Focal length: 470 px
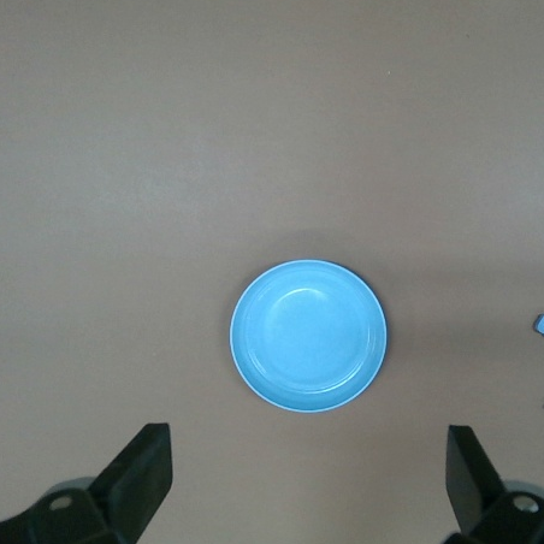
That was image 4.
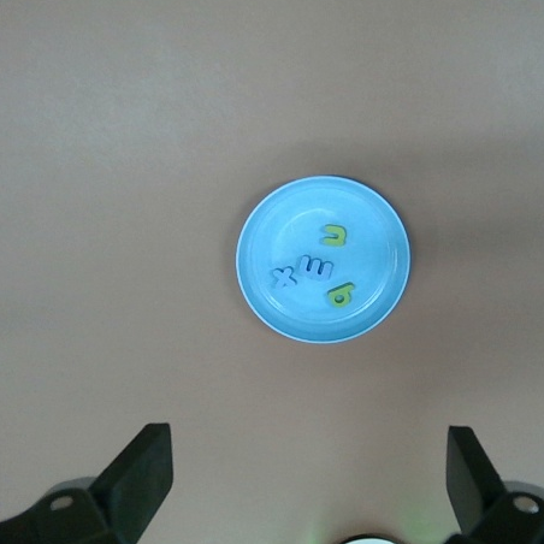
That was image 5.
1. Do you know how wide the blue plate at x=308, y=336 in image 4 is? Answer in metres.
0.203 meters.
